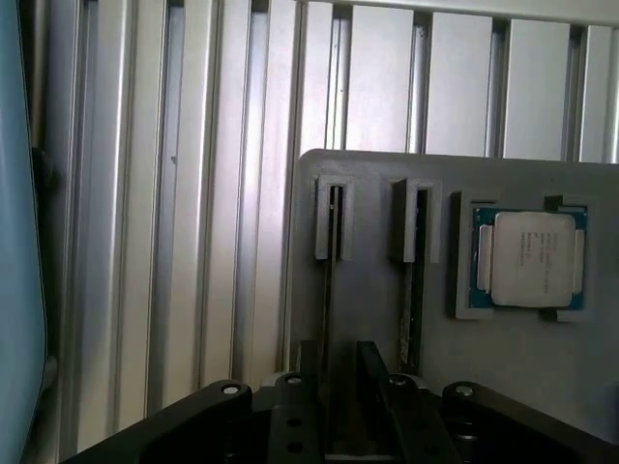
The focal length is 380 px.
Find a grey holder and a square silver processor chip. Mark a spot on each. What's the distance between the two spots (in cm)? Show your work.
Grey holder: at (372, 289), depth ≈ 17.8 cm
Square silver processor chip: at (529, 256), depth ≈ 16.7 cm
Gap across the image ≈ 7.0 cm
Depth gap = 17.8 − 16.7 = 1.1 cm
Total distance = √(gap across the image² + depth gap²) = √(7.0² + 1.1²) = 7.1 cm
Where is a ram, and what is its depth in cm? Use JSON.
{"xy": [335, 232], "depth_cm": 15.3}
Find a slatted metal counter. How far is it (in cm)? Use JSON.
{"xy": [193, 193], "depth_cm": 18.3}
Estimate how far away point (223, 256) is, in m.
0.185
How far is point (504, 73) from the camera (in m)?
0.190
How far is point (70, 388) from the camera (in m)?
0.180
